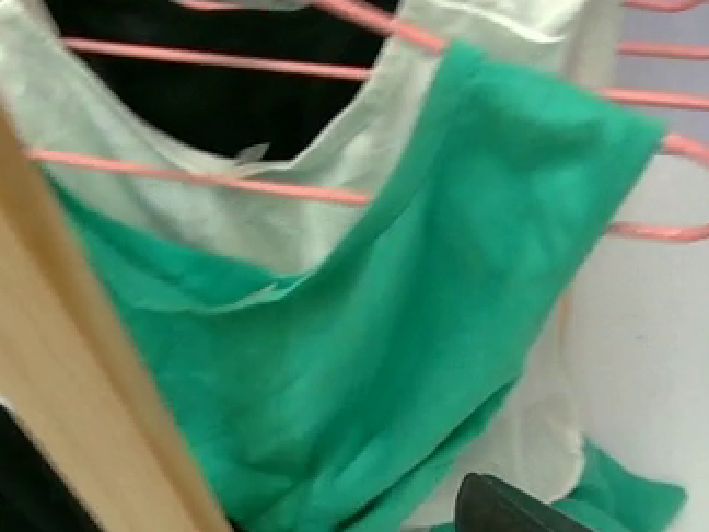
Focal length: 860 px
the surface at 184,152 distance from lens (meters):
0.44
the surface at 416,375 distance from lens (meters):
0.35
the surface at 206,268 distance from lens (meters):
0.42
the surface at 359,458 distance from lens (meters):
0.40
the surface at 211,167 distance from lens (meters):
0.44
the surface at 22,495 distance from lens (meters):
0.33
